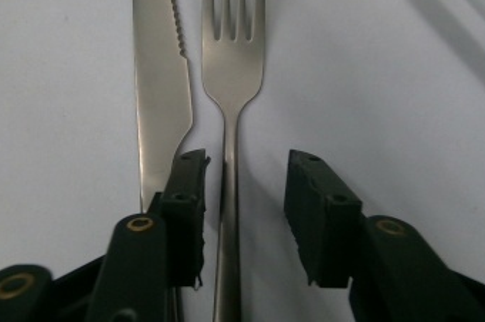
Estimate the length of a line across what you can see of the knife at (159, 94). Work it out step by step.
Actual span ≈ 2.0 cm
Endpoints: (137, 96), (190, 93)
Span in pixels = √((190 - 137)² + (96 - 93)²) = 53 px
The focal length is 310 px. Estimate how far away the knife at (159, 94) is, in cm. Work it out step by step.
Distance = focal length · actual span / span in pixels = 310 · 2.0 / 53 = 11.7 cm
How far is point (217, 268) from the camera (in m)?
0.112
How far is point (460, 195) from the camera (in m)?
0.109
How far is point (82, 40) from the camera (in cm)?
12.4
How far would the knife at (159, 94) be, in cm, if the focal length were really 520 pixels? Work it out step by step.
Distance = focal length · actual span / span in pixels = 520 · 2.0 / 53 = 19.6 cm
